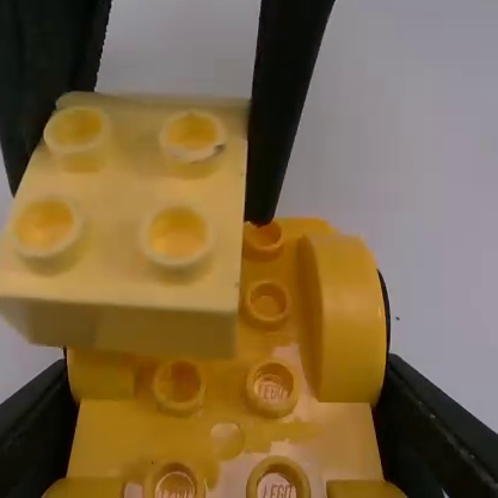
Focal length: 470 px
Prompt: Before approaching the rounded yellow wheel at (x=348, y=320), how far must I move horizontally and vertically to be lined up (mm)? A rough figure will do.
Response: right: 21 mm; up: 22 mm

Prompt: how far from the yellow-orange chassis at (x=226, y=440) are the gripper tips right now
[mm] A rough figure will do.
Response: about 21 mm

